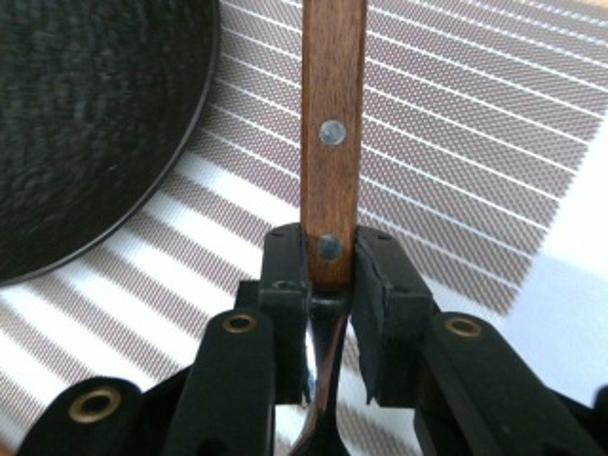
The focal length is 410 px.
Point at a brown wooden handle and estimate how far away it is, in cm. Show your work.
Pixel: (341, 175)
Opposite edges: (303, 143), (360, 144)
Size in pixels = sqrt((360 - 303)^2 + (144 - 143)^2) = 57 px
True size: about 1.2 cm
Depth = focal length * true size / size in pixels = 410 * 1.2 / 57 = 8.6 cm
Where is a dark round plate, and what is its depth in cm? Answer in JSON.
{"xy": [44, 92], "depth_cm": 20.4}
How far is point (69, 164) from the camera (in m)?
0.188
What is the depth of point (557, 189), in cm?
15.9
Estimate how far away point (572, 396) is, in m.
0.141
